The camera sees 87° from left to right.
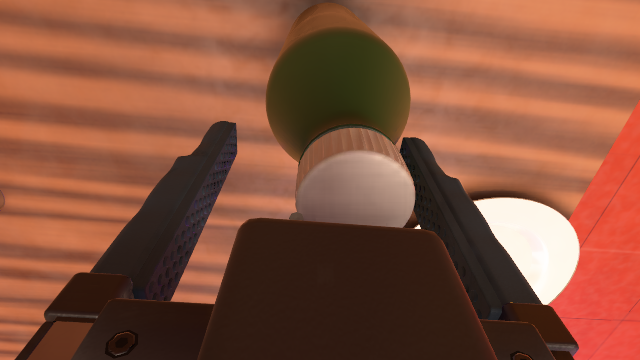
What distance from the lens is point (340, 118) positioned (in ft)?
0.37

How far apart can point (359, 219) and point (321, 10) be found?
185 millimetres

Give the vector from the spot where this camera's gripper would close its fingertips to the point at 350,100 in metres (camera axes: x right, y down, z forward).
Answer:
(0.011, -0.011, -0.048)

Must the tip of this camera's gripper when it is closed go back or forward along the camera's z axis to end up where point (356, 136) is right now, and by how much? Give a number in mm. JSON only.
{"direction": "back", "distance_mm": 73}

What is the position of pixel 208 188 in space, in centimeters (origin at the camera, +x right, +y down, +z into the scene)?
(-4.0, 0.3, 12.0)

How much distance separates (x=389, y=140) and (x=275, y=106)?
6.4 centimetres

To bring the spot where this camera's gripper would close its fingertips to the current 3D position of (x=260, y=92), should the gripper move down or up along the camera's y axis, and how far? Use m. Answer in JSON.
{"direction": "up", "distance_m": 0.071}

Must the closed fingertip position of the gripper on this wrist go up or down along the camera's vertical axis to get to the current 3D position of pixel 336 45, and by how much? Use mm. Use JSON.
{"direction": "up", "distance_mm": 38}

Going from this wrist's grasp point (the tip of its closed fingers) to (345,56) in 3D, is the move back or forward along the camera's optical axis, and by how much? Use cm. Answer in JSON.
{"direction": "back", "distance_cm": 3.3}

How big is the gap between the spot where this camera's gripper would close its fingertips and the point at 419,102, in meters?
0.22

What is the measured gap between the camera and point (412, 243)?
1.91 inches

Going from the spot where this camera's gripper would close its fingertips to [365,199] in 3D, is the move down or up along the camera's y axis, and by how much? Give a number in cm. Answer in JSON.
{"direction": "down", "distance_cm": 2.3}

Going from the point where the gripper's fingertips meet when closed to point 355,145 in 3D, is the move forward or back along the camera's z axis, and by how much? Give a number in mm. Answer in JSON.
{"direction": "back", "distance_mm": 78}

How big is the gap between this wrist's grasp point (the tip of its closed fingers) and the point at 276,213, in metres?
0.26

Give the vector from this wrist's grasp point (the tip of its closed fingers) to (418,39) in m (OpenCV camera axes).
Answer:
(0.093, -0.114, 0.148)

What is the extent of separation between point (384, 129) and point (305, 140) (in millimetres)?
29

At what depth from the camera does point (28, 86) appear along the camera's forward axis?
1.093 ft

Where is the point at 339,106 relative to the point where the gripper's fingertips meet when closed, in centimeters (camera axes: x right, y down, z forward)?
(0.7, -0.8, -5.0)

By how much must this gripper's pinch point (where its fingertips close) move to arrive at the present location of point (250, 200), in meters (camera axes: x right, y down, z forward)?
(-0.083, 0.042, 0.239)

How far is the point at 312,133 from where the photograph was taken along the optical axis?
11.8 cm
